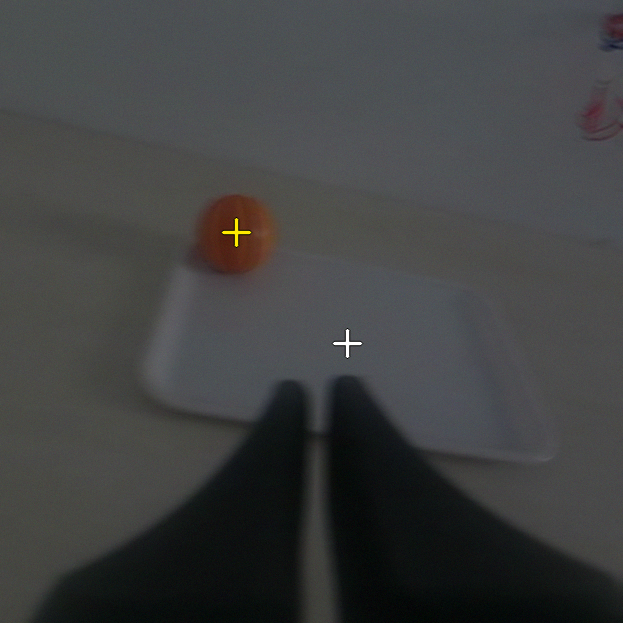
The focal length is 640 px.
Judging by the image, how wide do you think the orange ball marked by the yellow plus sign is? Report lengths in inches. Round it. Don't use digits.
two inches
